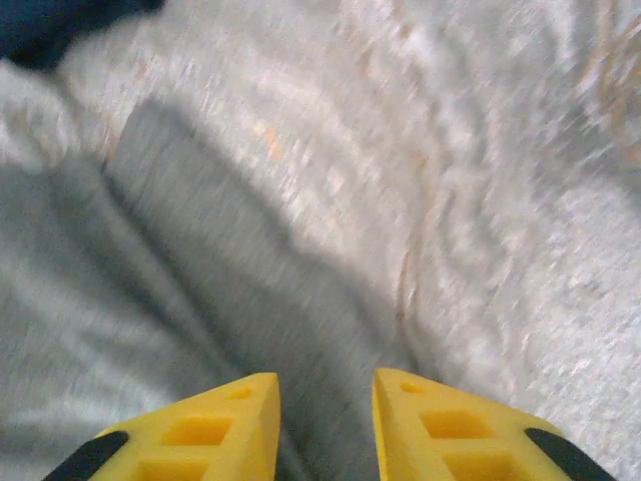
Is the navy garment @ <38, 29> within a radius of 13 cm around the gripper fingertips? No
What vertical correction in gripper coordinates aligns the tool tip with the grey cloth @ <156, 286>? Down 2.4 cm
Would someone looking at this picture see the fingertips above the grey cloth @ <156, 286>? No
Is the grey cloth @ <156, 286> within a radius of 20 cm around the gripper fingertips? Yes
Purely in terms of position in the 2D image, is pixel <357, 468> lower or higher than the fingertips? Lower
